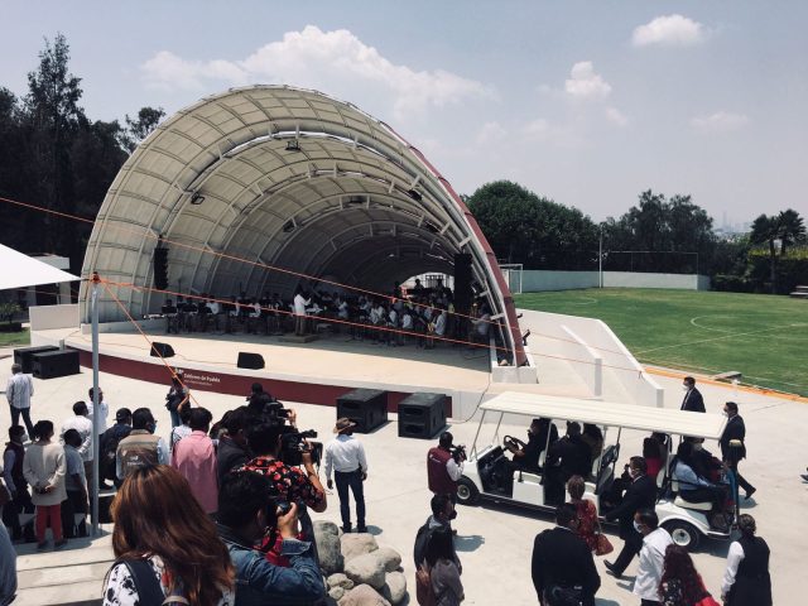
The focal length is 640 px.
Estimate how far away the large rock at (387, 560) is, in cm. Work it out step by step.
Opposite edges: (381, 547), (398, 570)
Real span ≈ 32.5 cm
Span in the image = √((398 - 381)² + (570 - 547)²) = 29 px
Distance from the camera = focal length × real span / span in the image = 640 × 32.5 / 29 = 717.2 cm
